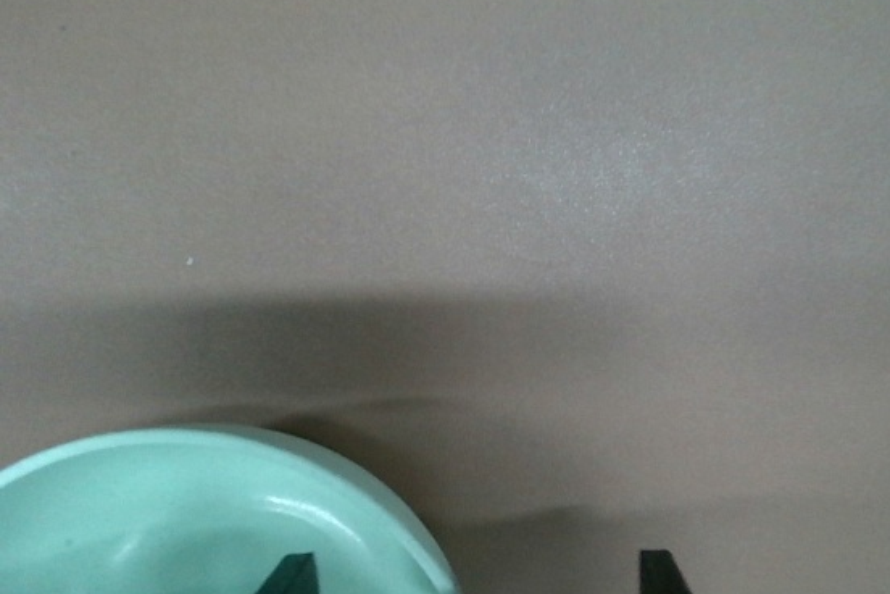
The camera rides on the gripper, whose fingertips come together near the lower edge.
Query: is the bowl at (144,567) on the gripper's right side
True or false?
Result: false
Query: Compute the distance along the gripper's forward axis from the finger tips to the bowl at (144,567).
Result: 0.013 m
